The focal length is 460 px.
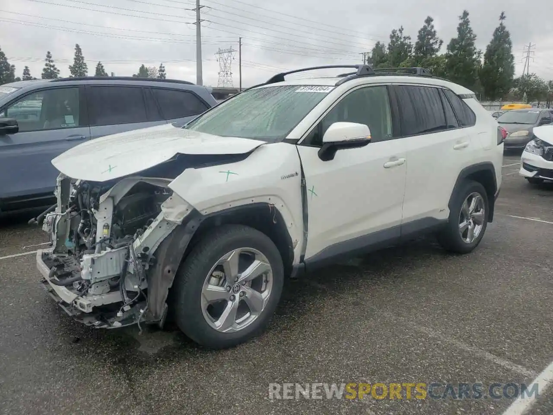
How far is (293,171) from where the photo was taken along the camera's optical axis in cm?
316

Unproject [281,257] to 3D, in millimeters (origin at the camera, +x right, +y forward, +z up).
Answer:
(31, 3172, -344)

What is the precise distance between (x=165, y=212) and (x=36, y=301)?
5.98 ft

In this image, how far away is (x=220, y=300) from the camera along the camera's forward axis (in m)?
2.93

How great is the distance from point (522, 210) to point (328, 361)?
5.91 meters

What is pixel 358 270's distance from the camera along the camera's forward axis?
4.52 m

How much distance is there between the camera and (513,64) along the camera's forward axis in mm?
52688

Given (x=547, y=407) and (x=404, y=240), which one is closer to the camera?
(x=547, y=407)

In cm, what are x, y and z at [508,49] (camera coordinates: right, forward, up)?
(2651, 5291, 1803)

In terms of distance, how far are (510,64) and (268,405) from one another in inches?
2307

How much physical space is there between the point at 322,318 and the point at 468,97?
301 centimetres

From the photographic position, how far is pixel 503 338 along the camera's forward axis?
3.26 metres

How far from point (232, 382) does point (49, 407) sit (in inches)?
38.6

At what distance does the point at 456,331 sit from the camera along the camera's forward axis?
11.0ft

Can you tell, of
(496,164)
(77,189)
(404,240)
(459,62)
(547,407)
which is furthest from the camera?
(459,62)

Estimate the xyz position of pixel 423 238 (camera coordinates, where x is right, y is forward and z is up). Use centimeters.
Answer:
(179, 562, -38)

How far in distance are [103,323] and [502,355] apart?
253cm

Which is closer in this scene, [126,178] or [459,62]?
[126,178]

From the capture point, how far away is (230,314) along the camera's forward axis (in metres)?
2.96

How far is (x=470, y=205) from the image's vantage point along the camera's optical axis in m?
4.86

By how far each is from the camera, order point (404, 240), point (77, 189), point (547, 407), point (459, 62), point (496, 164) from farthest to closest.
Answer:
point (459, 62)
point (496, 164)
point (404, 240)
point (77, 189)
point (547, 407)

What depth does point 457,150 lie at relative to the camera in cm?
451

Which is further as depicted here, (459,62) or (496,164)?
(459,62)
